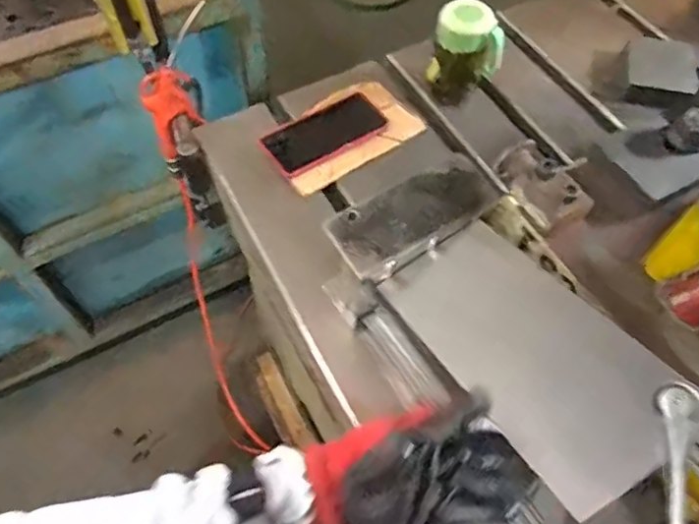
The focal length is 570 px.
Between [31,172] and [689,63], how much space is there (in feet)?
3.51

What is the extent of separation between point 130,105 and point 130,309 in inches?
27.78

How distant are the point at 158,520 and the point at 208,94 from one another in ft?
2.78

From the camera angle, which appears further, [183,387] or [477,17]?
[183,387]

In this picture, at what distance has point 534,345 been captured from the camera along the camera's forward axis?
0.50 metres

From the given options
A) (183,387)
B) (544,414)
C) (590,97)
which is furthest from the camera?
(183,387)

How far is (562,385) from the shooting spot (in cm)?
48.1

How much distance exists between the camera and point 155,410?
1.73 m

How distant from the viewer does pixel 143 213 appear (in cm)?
125.7

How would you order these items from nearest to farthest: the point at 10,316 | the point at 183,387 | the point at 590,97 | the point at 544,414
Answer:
the point at 544,414
the point at 590,97
the point at 10,316
the point at 183,387

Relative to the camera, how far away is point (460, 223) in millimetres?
558

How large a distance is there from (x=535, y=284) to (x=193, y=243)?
3.821 feet

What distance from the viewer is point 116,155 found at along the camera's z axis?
3.625 feet

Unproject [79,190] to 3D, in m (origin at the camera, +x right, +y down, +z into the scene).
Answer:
(-0.541, -0.143, 1.117)

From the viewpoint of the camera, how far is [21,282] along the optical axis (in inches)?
47.36

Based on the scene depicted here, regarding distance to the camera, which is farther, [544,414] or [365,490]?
[544,414]

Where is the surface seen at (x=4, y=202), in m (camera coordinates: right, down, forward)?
(-0.649, -0.113, 1.043)

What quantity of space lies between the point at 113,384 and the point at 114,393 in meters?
0.03

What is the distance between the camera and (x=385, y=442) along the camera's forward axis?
39.2 centimetres

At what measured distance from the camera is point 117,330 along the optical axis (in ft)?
5.23

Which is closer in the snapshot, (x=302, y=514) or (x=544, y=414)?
(x=302, y=514)

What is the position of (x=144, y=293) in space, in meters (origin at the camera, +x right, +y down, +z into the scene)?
(-0.564, 0.086, 1.544)

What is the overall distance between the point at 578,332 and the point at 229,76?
792 mm
